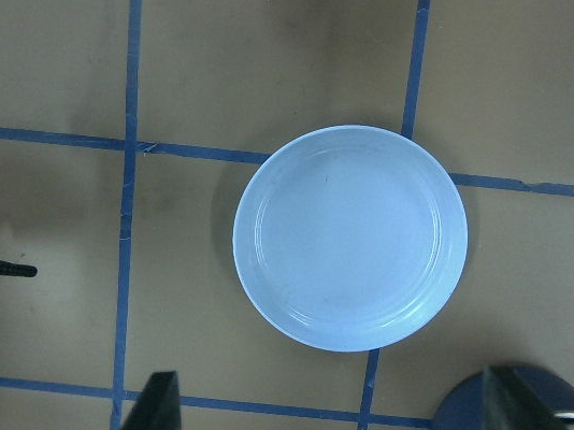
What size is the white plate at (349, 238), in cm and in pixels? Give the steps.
True size ≈ 20.0 cm
Edges: (233, 238), (467, 238)
Size in the image = 467 - 233 = 234 px
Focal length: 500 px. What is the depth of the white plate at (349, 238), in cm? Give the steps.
Depth = focal length · true size / size in the image = 500 · 20.0 / 234 = 42.7 cm
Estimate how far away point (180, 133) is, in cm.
43.9
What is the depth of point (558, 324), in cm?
46.7
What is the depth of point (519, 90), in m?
0.429
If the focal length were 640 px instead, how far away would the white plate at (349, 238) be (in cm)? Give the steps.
Depth = focal length · true size / size in the image = 640 · 20.0 / 234 = 54.7 cm
